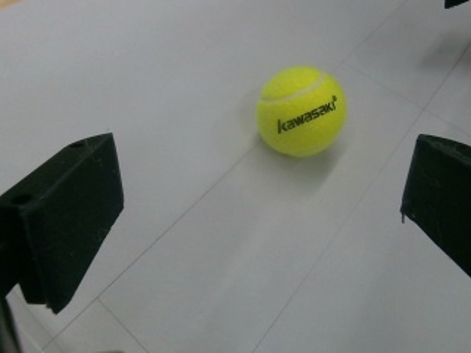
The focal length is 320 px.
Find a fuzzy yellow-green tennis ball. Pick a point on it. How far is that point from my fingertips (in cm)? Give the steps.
Where the fingertips would meet: at (257, 162), depth ≈ 10.8 cm
Fuzzy yellow-green tennis ball: at (302, 103), depth ≈ 21.2 cm
Ahead = object depth - fingertip depth = 21.2 - 10.8 = 10.4 cm
Right of the fingertips ≈ 3.5 cm
Down from the fingertips ≈ -4.4 cm
Straight-line distance = √(ahead² + right² + down²) = √(10.4² + 3.5² + (-4.4)²) = 11.8 cm
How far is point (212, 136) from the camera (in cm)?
26.4
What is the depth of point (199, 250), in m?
0.21
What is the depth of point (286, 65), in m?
0.32
